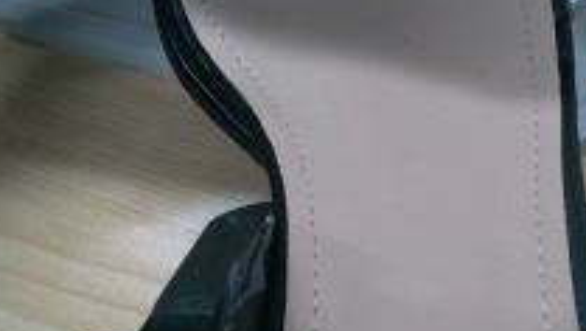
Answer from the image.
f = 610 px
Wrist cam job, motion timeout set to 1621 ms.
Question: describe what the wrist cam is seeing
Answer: A close-up of a pale pinkish-beige panel with dashed lines of stitching along both sides and black edging, possibly part of a shoe. Left of it is a light wood-grain surface, with a dark angular part at the bottom left. The image is a bit blurry and the top of the panel is in shadow.

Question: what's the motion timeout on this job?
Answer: The motion timeout is 1621 ms.

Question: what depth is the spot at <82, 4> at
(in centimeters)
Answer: 23.6 cm

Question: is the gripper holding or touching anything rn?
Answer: Can't tell for sure; a dark part at lower left looks close against the black edge

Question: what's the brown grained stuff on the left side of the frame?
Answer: A wood-grain surface, like a tabletop

